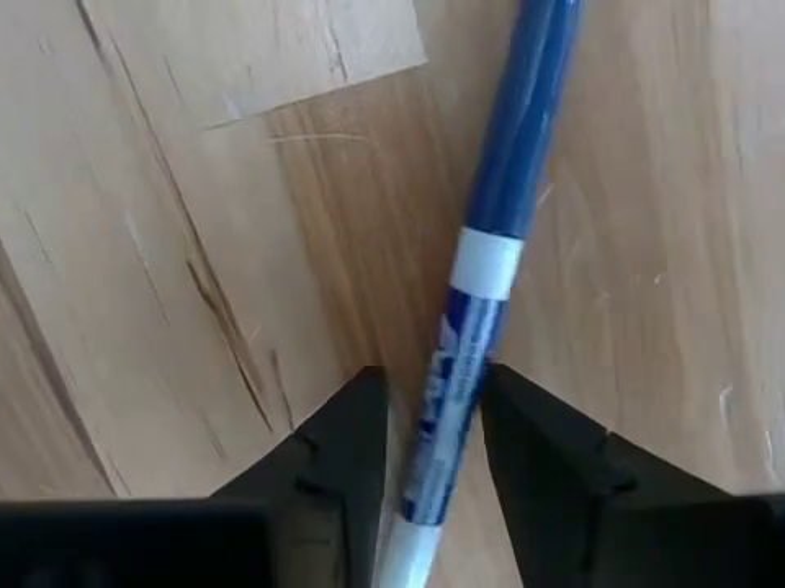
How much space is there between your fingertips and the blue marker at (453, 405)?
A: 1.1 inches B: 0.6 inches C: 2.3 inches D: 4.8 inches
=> B
